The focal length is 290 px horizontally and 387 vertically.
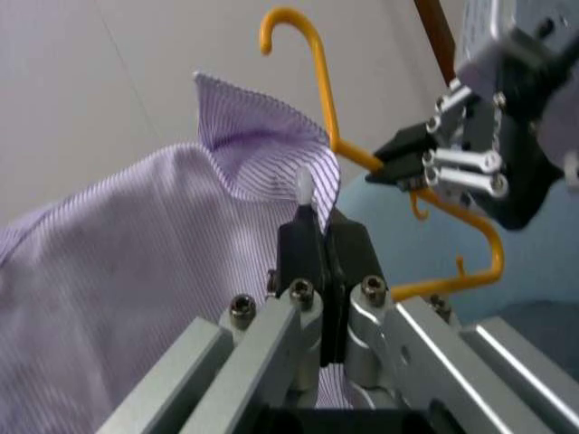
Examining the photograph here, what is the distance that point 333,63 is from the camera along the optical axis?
0.826 m

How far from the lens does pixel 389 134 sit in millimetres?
866

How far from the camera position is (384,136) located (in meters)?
0.861

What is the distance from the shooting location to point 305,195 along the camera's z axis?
14.8cm

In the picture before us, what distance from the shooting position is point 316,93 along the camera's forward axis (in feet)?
2.696

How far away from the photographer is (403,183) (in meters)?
0.230
